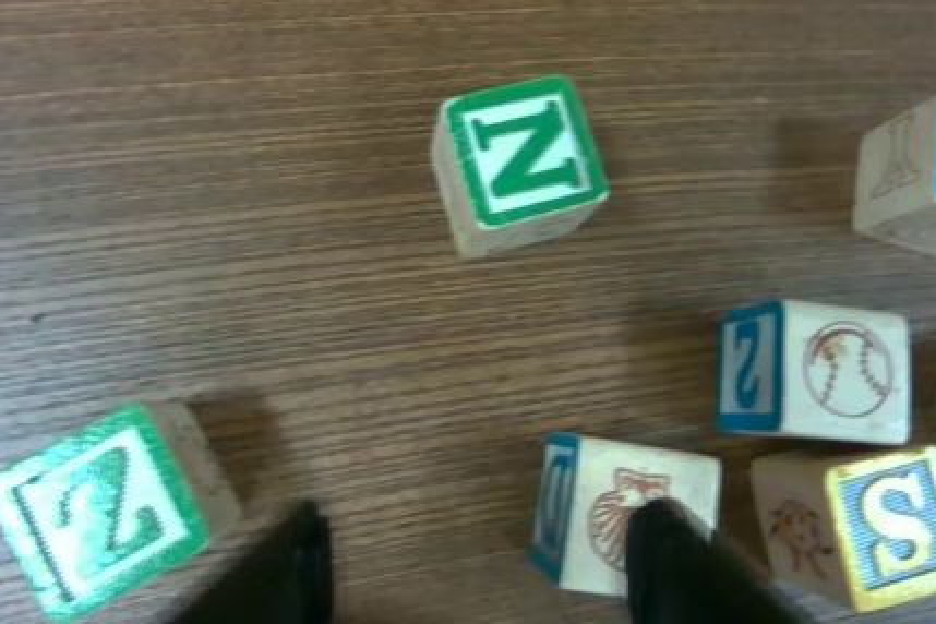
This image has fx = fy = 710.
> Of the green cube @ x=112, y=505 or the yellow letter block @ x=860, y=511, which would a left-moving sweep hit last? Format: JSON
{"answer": "the green cube"}
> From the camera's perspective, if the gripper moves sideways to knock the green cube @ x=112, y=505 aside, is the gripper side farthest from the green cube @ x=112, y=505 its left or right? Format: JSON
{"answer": "right"}
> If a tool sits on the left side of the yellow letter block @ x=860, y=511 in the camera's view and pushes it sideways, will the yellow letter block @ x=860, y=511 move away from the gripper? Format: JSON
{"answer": "yes"}
